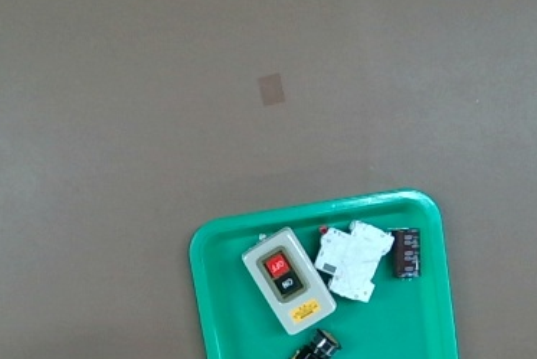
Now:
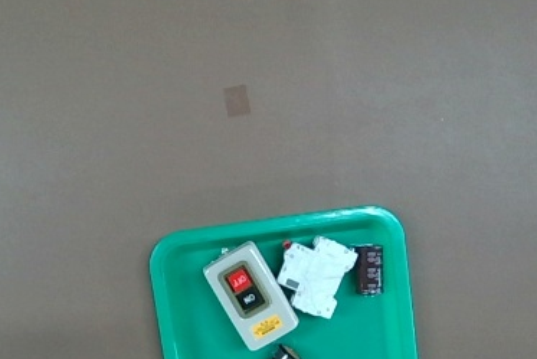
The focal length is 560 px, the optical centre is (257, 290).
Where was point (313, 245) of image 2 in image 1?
[349, 230]
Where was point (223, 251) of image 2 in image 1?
[261, 237]
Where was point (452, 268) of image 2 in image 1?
[490, 251]
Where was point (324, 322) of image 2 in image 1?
[362, 306]
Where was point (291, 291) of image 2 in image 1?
[328, 276]
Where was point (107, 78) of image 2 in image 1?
[145, 72]
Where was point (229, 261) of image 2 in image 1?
[267, 247]
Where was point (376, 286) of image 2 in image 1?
[413, 269]
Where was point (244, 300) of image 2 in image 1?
[282, 285]
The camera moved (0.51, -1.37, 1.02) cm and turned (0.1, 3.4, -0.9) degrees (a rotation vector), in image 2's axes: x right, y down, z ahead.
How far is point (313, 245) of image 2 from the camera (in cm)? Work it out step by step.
In image 1: (349, 230)
Lens distortion: small
With the camera's turn undone = (349, 230) rotated by (-0.1, -3.4, 0.9) degrees = (316, 233)
Disparity in y = 233 − 245 = -12 px
Pixels from centre = 233 − 290 = -57 px
Depth = (focal length × move down − pixels from centre × move ahead) / disparity = (560 × (-1.37) − (-57) × 1.02) / (-12) = (-767.2 − (-58.14)) / (-12) = -709.06 / (-12) = 59.1 cm
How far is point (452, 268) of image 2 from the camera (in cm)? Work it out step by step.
In image 1: (490, 251)
Lens distortion: small
With the camera's turn undone = (490, 251) rotated by (-0.1, -3.4, 0.9) degrees = (452, 256)
Disparity in y = 256 − 268 = -12 px
Pixels from centre = 256 − 290 = -34 px
Depth = (focal length × move down − pixels from centre × move ahead) / disparity = (560 × (-1.37) − (-34) × 1.02) / (-12) = (-767.2 − (-34.68)) / (-12) = -732.52 / (-12) = 61.0 cm
